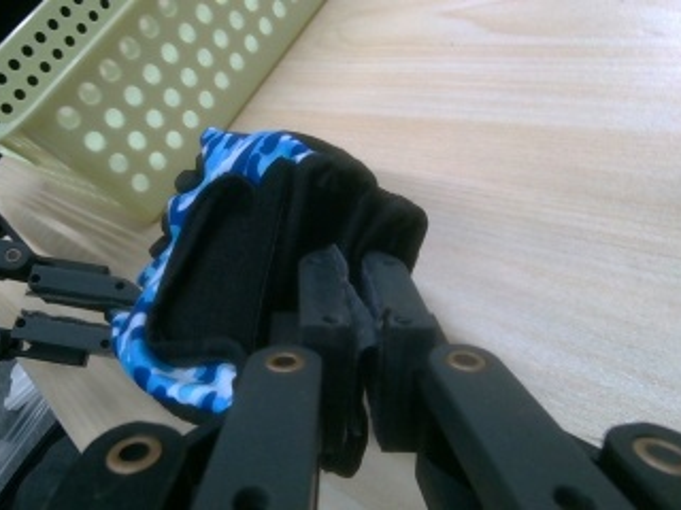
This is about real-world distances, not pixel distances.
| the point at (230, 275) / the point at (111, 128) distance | 16 cm. |
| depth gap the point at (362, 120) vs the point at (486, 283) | 7 cm. |
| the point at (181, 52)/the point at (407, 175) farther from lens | The point at (181, 52). |
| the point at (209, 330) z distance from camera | 9 cm. |
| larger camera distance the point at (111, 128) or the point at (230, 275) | The point at (111, 128). |
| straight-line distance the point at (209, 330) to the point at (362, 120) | 15 cm. |
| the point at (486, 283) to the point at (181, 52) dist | 19 cm. |
